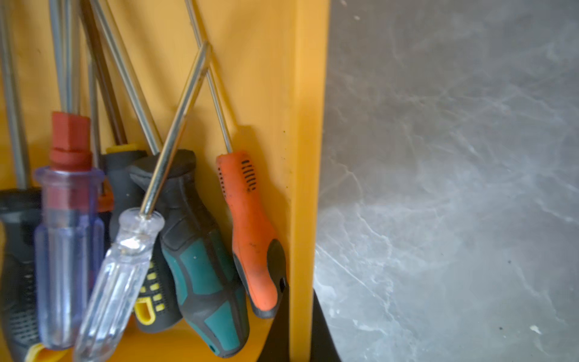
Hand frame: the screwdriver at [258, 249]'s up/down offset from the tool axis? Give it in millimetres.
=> Up: 14 mm
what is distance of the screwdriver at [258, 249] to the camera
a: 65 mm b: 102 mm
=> b
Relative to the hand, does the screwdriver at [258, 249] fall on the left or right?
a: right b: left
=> b
